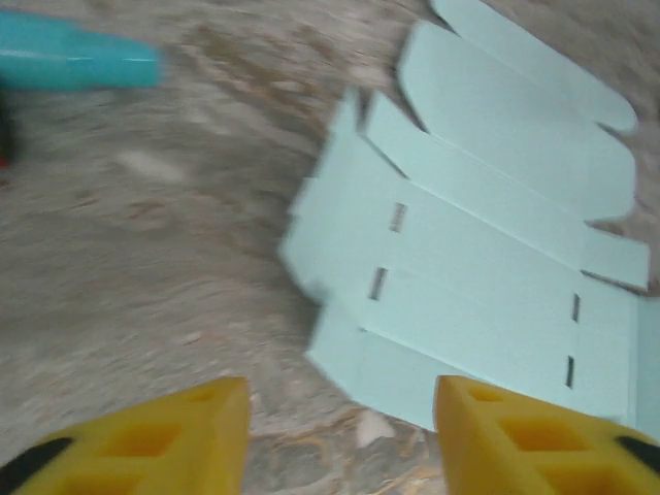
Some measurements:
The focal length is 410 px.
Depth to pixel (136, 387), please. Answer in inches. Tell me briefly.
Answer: Pixel (136, 387) lies at roughly 7.1 in from the camera.
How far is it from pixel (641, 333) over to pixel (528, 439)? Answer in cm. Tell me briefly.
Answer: Pixel (641, 333) and pixel (528, 439) sit about 29.9 cm from each other.
